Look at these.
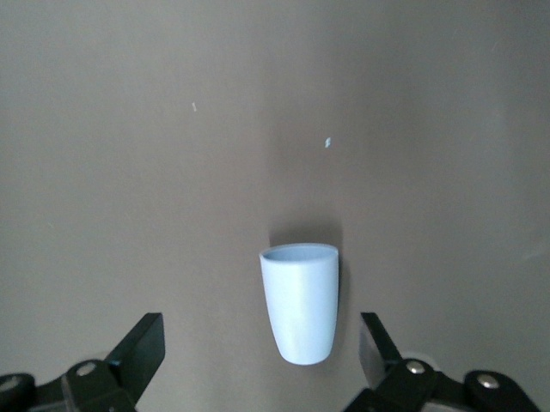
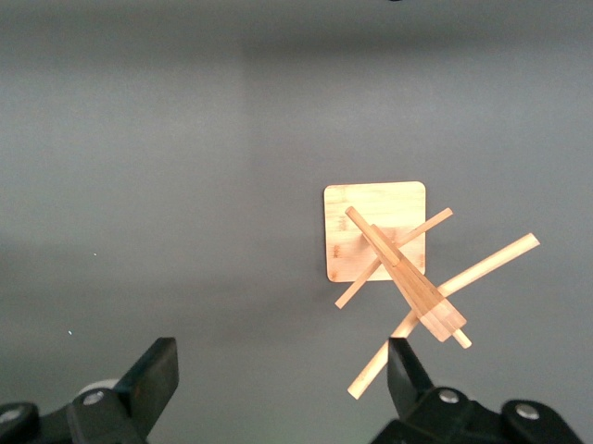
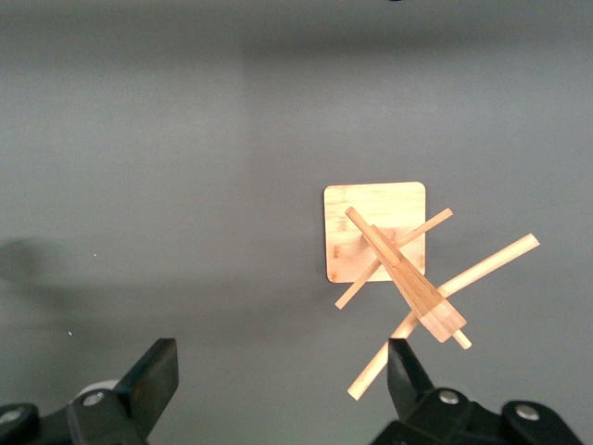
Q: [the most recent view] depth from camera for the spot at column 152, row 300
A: 24.7 inches
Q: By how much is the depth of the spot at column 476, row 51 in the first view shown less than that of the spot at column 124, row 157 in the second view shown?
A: 8.3 inches
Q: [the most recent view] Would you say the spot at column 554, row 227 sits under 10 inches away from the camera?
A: nope
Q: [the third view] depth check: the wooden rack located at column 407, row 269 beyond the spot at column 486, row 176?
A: nope
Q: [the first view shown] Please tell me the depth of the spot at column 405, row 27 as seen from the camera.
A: 15.0 inches
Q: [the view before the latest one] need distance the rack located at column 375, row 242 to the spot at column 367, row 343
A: 13.1 inches
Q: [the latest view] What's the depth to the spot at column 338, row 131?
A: 22.5 inches
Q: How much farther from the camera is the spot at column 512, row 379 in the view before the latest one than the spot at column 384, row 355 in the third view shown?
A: 13.8 inches
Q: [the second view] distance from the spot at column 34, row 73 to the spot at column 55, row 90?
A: 1.6 inches
